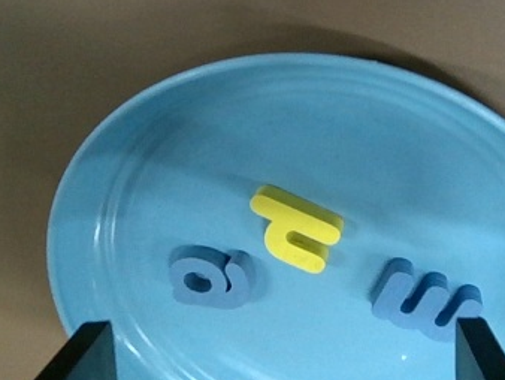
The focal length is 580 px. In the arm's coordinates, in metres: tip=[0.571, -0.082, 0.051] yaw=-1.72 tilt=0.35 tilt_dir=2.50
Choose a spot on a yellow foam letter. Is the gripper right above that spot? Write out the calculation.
Yellow foam letter: pixel (302, 229)
Spot straight below the gripper: (312, 238)
Gap right in the picture ≈ -0.004 m
Gap up in the picture ≈ 0.004 m
Picture right, in the arm's axes = (cos(yaw), sin(yaw)) = (cos(-1.72), sin(-1.72)) = (-0.149, -0.989)
Picture up, in the arm's axes = (-sin(yaw), cos(yaw)) = (0.989, -0.149)
Move = gap right × picture right + gap up × picture up = -0.004 × (-0.149, -0.989) + 0.004 × (0.989, -0.149) = (0.005, 0.003) m
Goal = tip + move = (0.571, -0.082) + (0.005, 0.003) = (0.576, -0.079) m
Length of the move = √(0.005² + 0.003²) = 0.006 m
Lined up (within 0.02 m)? 0.006 < 0.02, so yes
